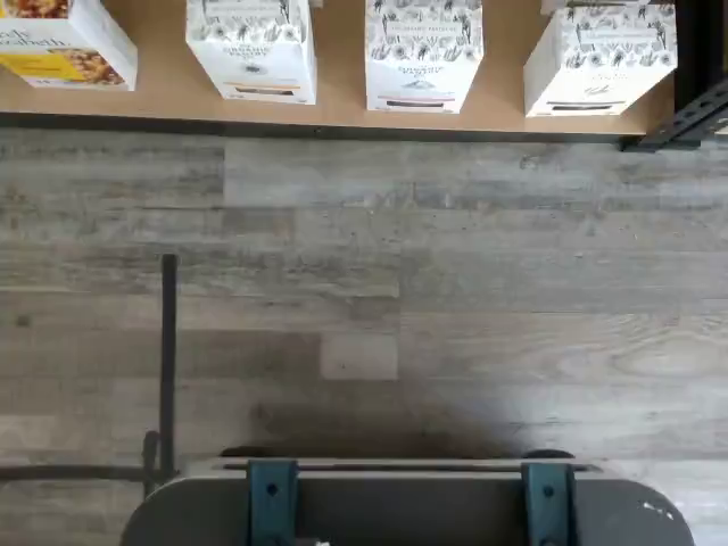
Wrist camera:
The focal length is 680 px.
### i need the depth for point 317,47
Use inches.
I'd estimate 35.0 in.

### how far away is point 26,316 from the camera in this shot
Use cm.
Around 93.7 cm.

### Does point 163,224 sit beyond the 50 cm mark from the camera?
yep

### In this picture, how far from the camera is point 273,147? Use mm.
955 mm from the camera.

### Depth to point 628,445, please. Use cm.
92.4 cm, roughly.

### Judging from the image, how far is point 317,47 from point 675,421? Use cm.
68.4 cm

